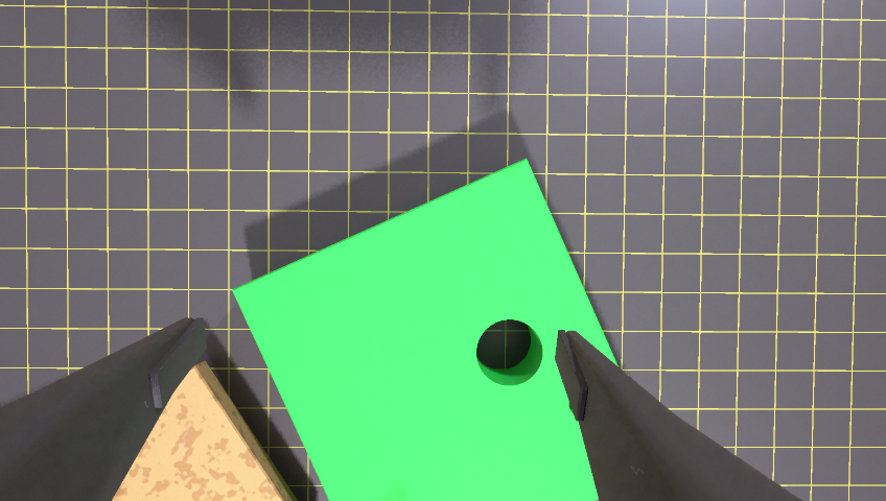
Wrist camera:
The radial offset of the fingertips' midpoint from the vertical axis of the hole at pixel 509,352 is 3 centimetres.
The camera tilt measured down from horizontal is 88 degrees.
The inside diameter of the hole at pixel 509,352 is 2 centimetres.
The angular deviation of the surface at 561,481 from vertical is 90 degrees.
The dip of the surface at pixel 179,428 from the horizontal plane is 10 degrees.
